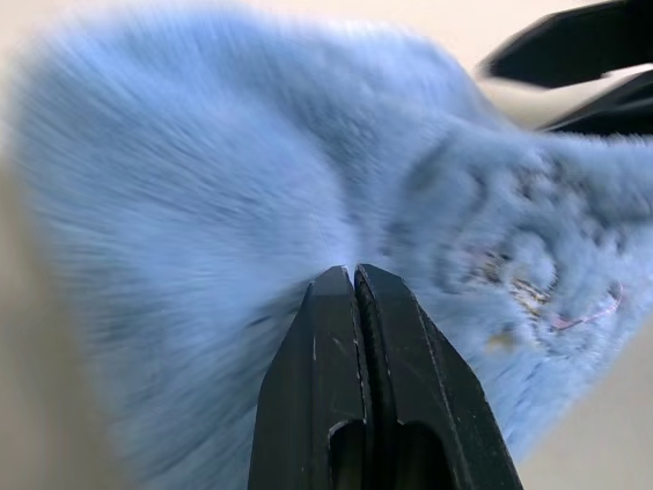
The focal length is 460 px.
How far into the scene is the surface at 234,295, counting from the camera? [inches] 3.5 inches
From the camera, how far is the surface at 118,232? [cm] 8.5 centimetres
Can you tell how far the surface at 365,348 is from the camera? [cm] 7.2 centimetres
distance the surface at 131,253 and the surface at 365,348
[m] 0.047 metres
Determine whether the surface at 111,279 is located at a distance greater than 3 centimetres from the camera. yes
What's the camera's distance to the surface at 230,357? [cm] 8.3 centimetres
